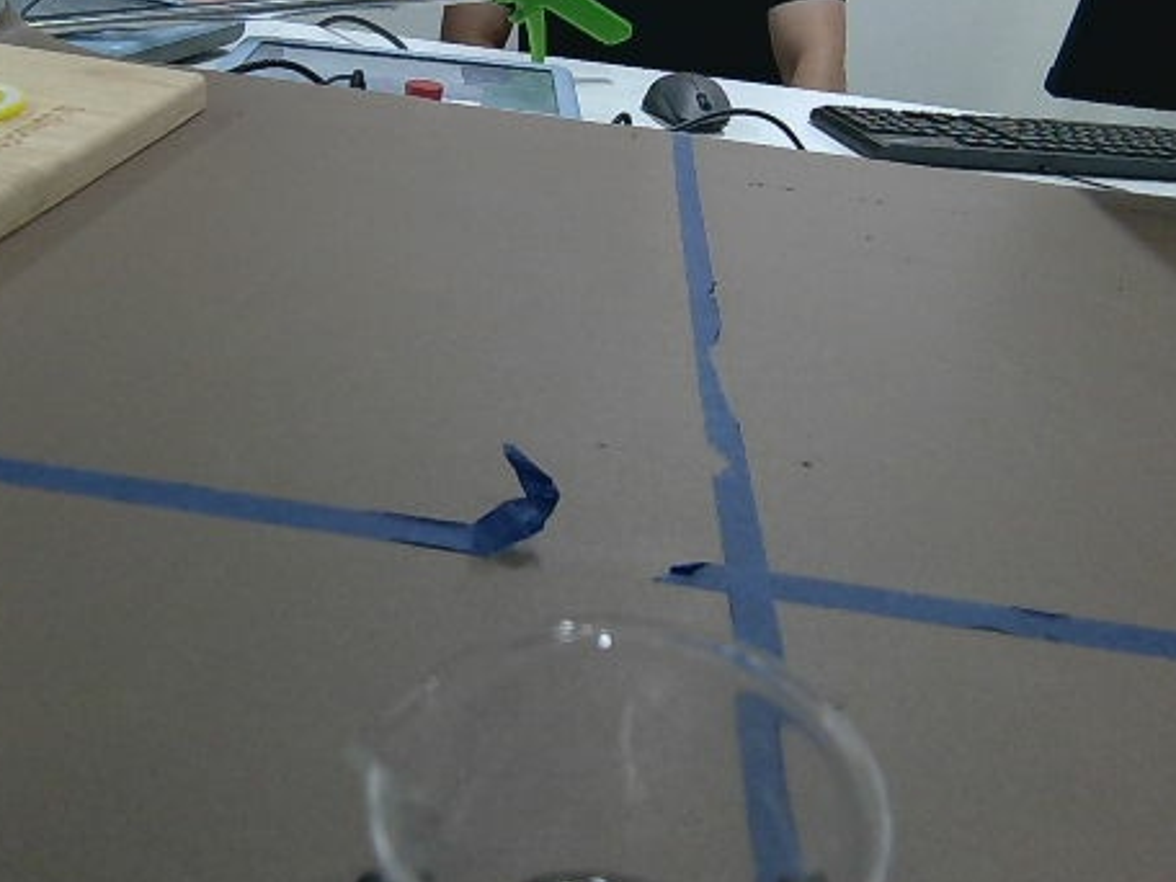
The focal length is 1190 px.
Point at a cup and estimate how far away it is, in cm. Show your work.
Position in the image: (586, 764)
Opposite edges: (362, 765), (875, 765)
Apparent span = 875 - 362 = 513 px
Physical span ≈ 9.2 cm
Distance from the camera = focal length × physical span / apparent span = 1190 × 9.2 / 513 = 21.3 cm
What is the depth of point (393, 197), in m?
0.49
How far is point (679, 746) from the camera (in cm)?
21.7
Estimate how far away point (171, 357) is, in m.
0.34
